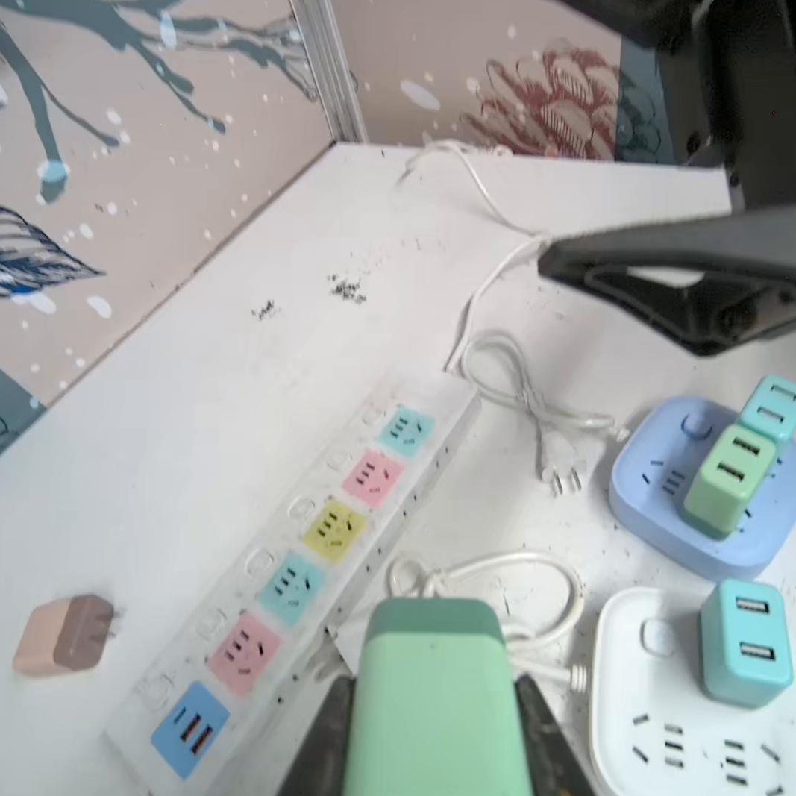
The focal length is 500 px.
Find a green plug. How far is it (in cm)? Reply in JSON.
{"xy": [735, 467], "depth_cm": 25.6}
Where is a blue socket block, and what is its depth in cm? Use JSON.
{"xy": [189, 731], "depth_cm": 27.5}
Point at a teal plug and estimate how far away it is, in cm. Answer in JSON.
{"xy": [775, 408], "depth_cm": 27.1}
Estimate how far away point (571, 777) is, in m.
0.068
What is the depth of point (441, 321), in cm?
48.0
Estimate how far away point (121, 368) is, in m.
0.534
